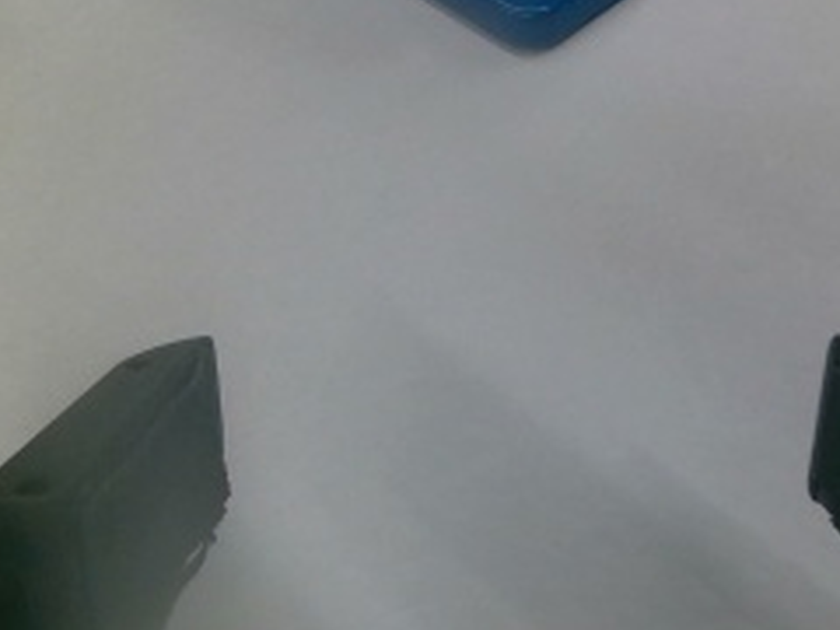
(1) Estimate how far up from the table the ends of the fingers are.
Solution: The fingertips are 33 millimeters off the table.
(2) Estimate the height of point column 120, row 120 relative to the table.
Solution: Relative to the table, the height of point column 120, row 120 is 0 millimeters.
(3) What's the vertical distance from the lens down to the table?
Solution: The lens's height over the table is 135 millimeters.
